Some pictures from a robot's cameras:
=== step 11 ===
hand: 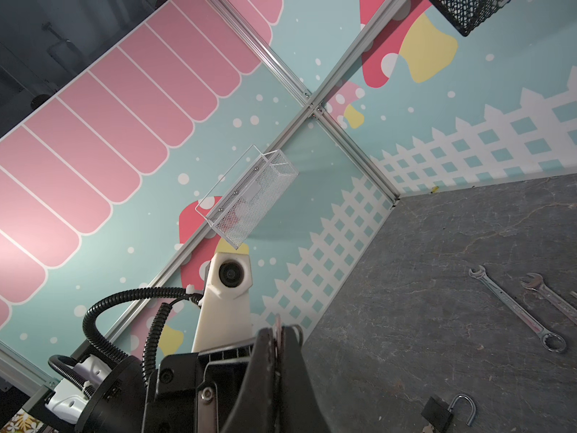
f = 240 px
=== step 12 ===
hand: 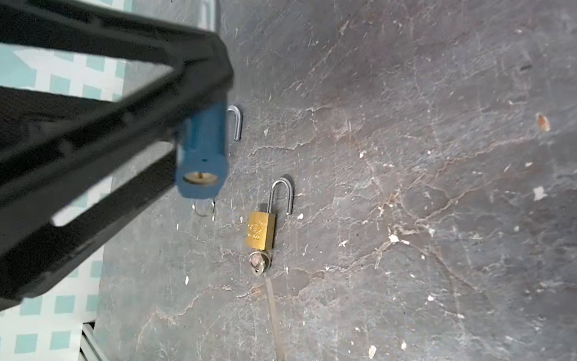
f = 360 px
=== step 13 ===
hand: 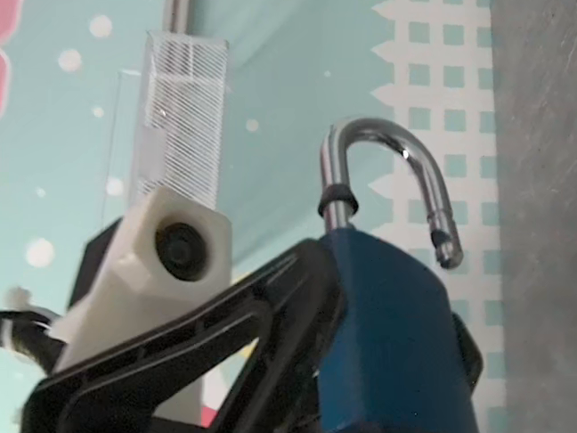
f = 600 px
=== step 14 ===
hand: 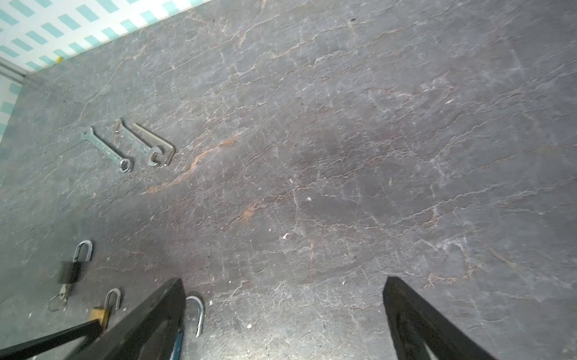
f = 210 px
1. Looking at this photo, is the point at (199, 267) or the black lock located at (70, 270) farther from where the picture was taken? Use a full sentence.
Out of the point at (199, 267) and the black lock located at (70, 270), the one further from the camera is the black lock located at (70, 270).
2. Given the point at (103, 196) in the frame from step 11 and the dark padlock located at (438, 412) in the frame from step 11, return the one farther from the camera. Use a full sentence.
Comparing the dark padlock located at (438, 412) in the frame from step 11 and the point at (103, 196) in the frame from step 11, the more distant object is the point at (103, 196) in the frame from step 11.
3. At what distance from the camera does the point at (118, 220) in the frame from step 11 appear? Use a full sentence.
By my estimate, the point at (118, 220) in the frame from step 11 is 64.1 cm from the camera.
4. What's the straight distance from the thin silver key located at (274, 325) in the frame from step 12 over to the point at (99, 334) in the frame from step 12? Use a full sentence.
The estimated distance from the point at (99, 334) in the frame from step 12 to the thin silver key located at (274, 325) in the frame from step 12 is 47.5 cm.
